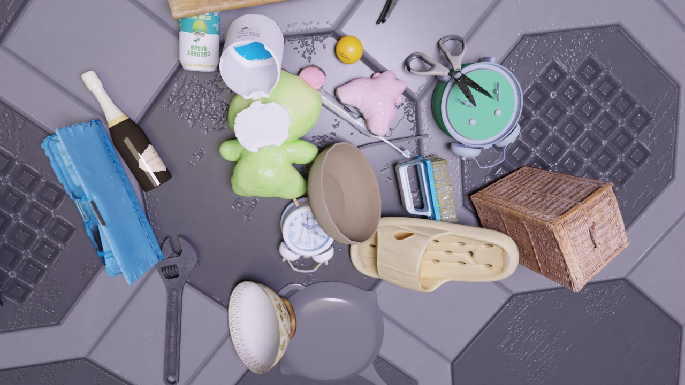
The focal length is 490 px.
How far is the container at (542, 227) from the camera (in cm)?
72.8
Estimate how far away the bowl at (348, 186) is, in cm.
73.0
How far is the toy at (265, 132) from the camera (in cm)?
70.7
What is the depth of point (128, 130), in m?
0.690
